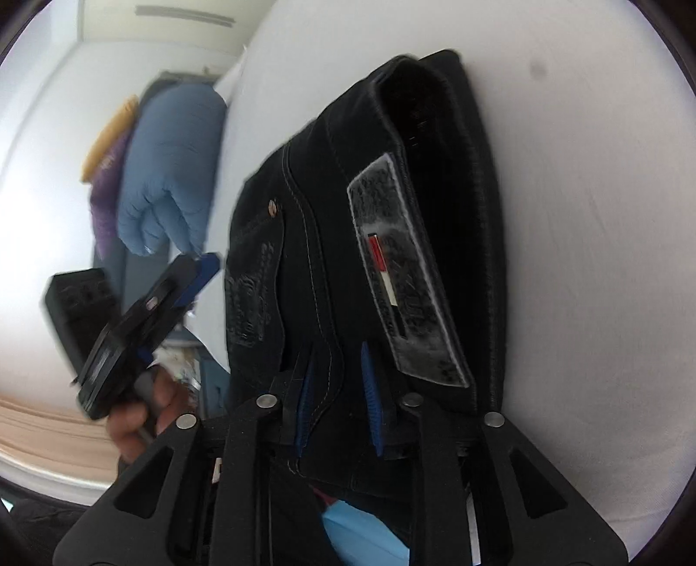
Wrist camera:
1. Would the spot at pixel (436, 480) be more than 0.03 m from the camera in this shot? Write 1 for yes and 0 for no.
1
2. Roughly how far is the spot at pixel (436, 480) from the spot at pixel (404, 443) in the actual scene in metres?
roughly 0.018 m
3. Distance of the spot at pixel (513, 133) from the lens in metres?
roughly 0.084 m
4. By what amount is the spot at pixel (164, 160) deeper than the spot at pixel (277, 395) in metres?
roughly 0.613 m
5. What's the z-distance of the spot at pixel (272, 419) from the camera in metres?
roughly 0.076 m
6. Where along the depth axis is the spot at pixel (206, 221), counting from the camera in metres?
roughly 0.851 m
